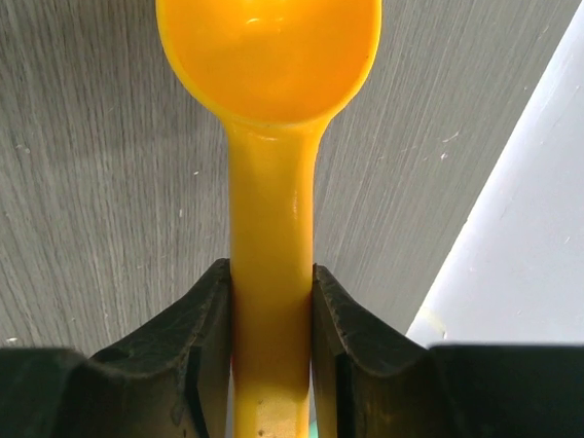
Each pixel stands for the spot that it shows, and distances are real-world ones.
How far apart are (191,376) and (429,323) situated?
1.886 feet

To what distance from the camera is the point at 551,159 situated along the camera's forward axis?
42.1cm

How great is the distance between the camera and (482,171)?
42.3cm

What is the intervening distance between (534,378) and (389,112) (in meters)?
0.25

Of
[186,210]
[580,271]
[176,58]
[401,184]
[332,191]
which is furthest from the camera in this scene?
[580,271]

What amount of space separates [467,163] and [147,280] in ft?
0.95

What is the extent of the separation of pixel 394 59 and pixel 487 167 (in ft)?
0.75

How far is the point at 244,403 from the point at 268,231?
0.05 meters

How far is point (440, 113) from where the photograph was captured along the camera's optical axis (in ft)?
1.01

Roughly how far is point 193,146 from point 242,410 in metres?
0.11

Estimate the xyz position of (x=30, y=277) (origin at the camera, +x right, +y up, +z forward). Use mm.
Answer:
(-107, -24, 178)

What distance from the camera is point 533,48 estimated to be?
33.7 centimetres

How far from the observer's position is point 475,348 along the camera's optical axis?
0.111 ft

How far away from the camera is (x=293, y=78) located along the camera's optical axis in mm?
119

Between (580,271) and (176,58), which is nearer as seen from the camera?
(176,58)

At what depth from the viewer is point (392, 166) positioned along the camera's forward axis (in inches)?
12.22

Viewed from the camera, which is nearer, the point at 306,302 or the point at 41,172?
the point at 306,302

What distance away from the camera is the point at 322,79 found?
11.9 cm

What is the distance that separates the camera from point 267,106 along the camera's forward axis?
0.11 m

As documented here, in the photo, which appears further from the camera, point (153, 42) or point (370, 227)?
point (370, 227)

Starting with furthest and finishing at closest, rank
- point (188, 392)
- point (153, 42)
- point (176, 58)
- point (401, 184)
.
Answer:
point (401, 184) → point (153, 42) → point (176, 58) → point (188, 392)

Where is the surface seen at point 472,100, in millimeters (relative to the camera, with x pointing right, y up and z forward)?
(131, 87, 326)

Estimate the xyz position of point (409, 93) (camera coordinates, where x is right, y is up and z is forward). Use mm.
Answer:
(71, 76, 270)
